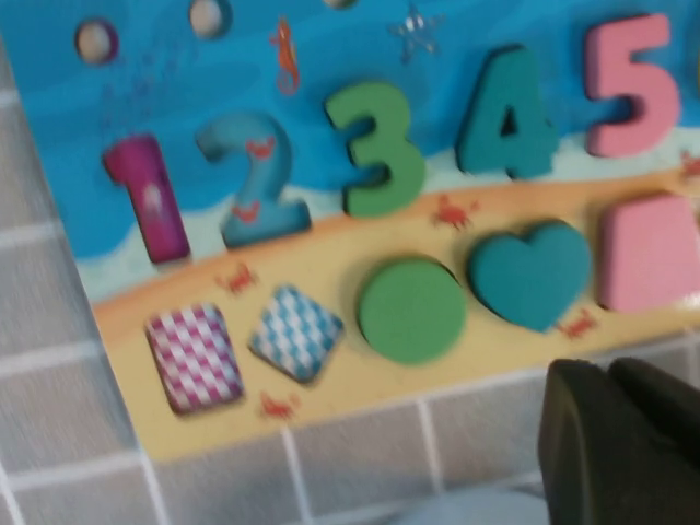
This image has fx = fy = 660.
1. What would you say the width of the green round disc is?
I'd estimate 3.4 centimeters.
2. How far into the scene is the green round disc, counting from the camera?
I'd estimate 20.5 centimeters.
